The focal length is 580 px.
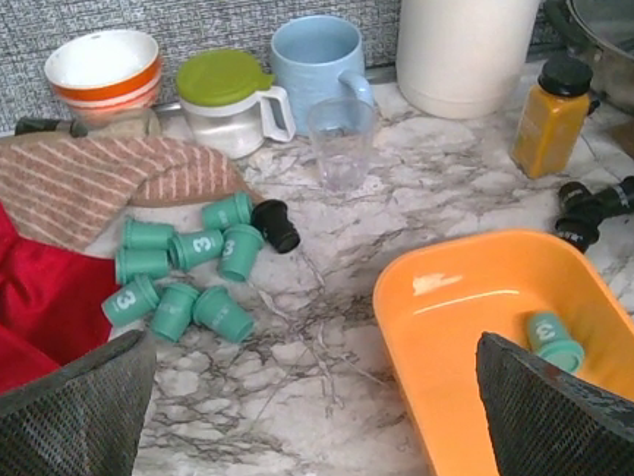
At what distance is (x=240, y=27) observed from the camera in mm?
668

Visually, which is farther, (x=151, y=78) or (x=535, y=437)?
(x=151, y=78)

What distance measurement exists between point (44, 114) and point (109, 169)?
215 millimetres

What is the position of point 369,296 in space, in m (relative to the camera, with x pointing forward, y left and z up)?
(0.480, -0.044, -0.050)

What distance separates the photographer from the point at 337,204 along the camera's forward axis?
0.552 m

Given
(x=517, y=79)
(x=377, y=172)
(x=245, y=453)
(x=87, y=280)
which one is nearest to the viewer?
(x=245, y=453)

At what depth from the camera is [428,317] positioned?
1.497 ft

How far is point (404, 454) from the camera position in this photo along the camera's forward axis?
1.282 feet

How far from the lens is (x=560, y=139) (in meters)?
0.529

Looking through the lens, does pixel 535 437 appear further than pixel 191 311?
No

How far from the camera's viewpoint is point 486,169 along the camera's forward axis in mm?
575

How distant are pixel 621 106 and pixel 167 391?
536 millimetres

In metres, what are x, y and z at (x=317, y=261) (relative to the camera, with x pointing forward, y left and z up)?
(0.507, 0.000, -0.021)

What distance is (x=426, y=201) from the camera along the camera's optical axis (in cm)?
55.0

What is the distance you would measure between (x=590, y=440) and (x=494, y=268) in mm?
381

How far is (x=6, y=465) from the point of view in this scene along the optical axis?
0.264 ft

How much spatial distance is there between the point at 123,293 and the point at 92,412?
36.3 cm

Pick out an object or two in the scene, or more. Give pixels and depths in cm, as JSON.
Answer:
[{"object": "basket", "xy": [466, 287], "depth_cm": 46.1}]
